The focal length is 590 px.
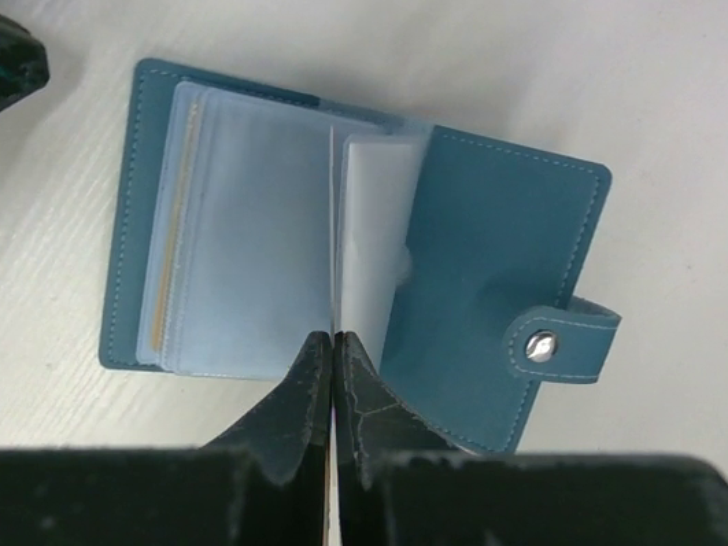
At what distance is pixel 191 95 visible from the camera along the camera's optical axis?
0.172m

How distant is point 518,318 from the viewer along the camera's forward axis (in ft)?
0.534

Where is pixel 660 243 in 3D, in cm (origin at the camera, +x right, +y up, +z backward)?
(13.4, 1.3, -27.3)

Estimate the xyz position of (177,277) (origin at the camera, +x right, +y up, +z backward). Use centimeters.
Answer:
(-6.0, -0.2, -18.6)

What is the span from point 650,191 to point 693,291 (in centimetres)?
6.4

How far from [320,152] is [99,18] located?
0.074m

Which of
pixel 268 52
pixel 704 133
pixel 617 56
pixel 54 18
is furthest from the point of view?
pixel 704 133

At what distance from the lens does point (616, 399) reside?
29.9 centimetres

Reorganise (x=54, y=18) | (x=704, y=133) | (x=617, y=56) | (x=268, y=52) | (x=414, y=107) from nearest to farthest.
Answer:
1. (x=54, y=18)
2. (x=268, y=52)
3. (x=414, y=107)
4. (x=617, y=56)
5. (x=704, y=133)

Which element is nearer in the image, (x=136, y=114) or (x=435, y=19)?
(x=136, y=114)

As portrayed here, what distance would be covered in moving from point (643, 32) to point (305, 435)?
22.1 centimetres

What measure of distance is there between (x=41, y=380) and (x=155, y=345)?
42 mm

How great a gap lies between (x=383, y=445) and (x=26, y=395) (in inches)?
6.55

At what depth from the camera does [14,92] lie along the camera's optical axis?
0.459 feet

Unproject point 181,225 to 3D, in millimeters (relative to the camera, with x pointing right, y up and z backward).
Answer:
(-57, 15, -182)

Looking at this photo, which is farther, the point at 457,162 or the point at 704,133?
the point at 704,133

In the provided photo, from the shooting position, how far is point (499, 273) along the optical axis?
0.195 metres

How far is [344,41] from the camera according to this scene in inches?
7.62

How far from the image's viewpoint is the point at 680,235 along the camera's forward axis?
27.6cm

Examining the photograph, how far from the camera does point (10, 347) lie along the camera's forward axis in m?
0.189

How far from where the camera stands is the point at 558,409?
0.287 m

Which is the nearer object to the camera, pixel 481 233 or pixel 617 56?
pixel 481 233

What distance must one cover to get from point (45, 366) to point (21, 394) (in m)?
0.013
